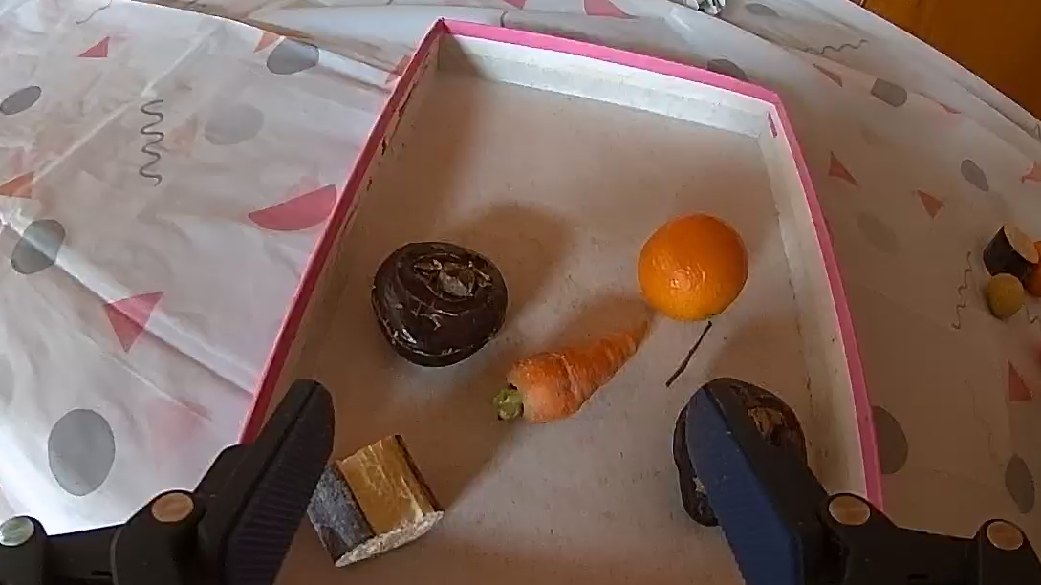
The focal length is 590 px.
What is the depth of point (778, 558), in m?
0.07
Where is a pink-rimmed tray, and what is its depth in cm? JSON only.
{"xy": [774, 119], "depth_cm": 28.1}
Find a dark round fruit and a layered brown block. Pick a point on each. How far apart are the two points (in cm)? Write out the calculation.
Dark round fruit: at (439, 299), depth ≈ 18.1 cm
Layered brown block: at (377, 494), depth ≈ 13.3 cm
Gap across the image ≈ 4.5 cm
Depth gap = 18.1 - 13.3 = 4.8 cm
Distance = √(gap across the image² + depth gap²) = √(4.5² + 4.8²) = 6.6 cm
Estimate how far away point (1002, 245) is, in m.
0.27
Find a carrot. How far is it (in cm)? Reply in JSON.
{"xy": [572, 373], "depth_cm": 17.4}
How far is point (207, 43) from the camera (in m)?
0.30
